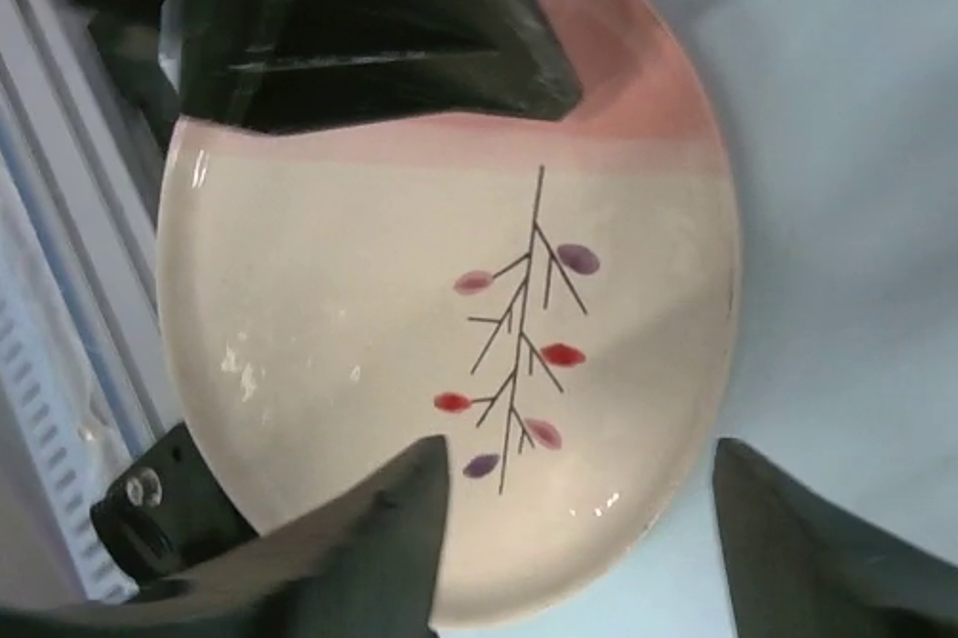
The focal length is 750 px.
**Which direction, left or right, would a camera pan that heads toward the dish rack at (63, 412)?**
left

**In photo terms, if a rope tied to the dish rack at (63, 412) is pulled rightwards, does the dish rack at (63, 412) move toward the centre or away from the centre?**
toward the centre

